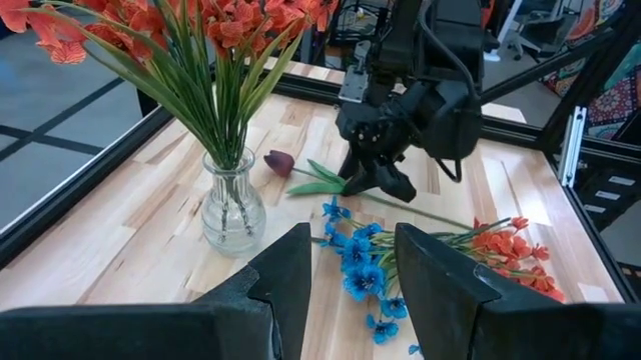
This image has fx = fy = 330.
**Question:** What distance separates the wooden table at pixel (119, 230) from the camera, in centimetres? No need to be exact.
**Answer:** approximately 40 centimetres

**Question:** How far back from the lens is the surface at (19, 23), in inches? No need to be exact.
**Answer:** approximately 6 inches

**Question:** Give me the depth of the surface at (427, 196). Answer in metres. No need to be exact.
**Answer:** approximately 0.53 metres

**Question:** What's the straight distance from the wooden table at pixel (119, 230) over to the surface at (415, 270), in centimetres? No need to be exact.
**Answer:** approximately 42 centimetres

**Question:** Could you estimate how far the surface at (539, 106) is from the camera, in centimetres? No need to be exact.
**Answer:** approximately 285 centimetres

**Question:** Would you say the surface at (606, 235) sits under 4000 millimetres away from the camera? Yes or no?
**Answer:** yes

